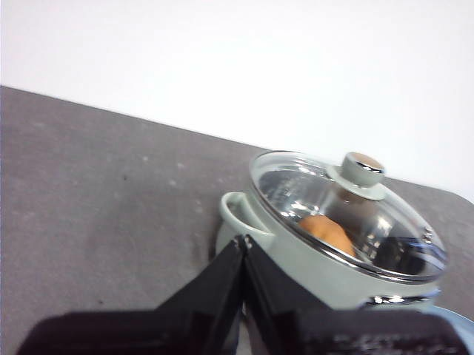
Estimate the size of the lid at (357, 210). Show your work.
True size ≈ 23.8 cm
Edge pixels: (254, 159), (446, 254)
Size in pixels = √((446 - 254)² + (254 - 159)²) = 214 px
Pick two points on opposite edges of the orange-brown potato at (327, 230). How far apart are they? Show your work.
True size ≈ 6.1 cm
Edge pixels: (305, 218), (351, 243)
Size in pixels = √((351 - 305)² + (243 - 218)²) = 52 px
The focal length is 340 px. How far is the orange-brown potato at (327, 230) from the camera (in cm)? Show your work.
Depth = focal length · true size / size in pixels = 340 · 6.1 / 52 = 39.9 cm
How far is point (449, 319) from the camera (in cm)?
46.3
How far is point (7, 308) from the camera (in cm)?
29.5
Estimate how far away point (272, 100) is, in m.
0.830
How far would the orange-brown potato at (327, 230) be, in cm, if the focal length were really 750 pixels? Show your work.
Depth = focal length · true size / size in pixels = 750 · 6.1 / 52 = 88.0 cm
